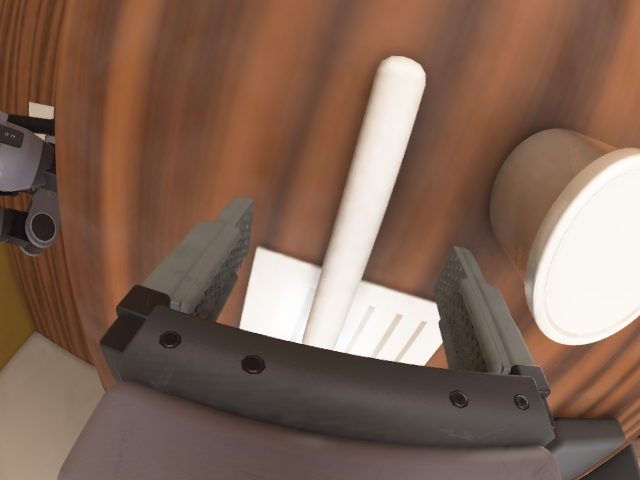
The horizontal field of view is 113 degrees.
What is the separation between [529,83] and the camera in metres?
0.127

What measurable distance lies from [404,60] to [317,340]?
0.157 meters

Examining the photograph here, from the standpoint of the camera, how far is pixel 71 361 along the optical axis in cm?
161.3

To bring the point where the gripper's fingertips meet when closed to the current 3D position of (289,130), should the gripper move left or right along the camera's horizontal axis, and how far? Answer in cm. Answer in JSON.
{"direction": "left", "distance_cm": 2.9}

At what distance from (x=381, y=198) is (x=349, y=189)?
1.5cm

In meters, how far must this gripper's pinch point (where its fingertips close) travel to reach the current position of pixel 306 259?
0.046

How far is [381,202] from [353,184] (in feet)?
0.050

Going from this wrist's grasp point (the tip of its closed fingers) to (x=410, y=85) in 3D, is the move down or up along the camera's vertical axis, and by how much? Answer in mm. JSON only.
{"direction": "up", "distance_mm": 67}

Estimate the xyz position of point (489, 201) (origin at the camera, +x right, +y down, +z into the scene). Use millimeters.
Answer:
(93, -21, 161)

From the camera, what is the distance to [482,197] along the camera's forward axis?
16.1 cm

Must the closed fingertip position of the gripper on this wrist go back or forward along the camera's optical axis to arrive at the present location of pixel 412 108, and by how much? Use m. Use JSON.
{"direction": "back", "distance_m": 0.027}

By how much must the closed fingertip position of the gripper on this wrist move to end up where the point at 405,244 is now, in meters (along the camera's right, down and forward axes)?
(0.034, -0.001, 0.027)

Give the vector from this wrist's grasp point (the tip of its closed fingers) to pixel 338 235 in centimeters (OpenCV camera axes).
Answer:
(-0.5, -0.6, 0.5)

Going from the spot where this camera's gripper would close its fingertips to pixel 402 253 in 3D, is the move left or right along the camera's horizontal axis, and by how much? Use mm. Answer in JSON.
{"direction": "right", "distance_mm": 33}

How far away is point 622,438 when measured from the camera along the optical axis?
0.230 m

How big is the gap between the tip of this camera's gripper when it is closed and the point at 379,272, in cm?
4.7

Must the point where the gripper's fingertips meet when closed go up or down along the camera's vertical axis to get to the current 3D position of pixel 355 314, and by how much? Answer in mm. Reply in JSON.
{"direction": "down", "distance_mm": 44}

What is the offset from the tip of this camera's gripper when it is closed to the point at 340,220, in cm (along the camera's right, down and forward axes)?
(-0.4, -1.3, 0.2)

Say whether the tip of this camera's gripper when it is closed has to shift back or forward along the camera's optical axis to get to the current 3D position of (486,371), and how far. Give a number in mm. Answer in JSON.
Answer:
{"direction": "back", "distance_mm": 63}

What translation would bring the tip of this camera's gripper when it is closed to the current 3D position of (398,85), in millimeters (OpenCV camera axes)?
(18, -67, -33)
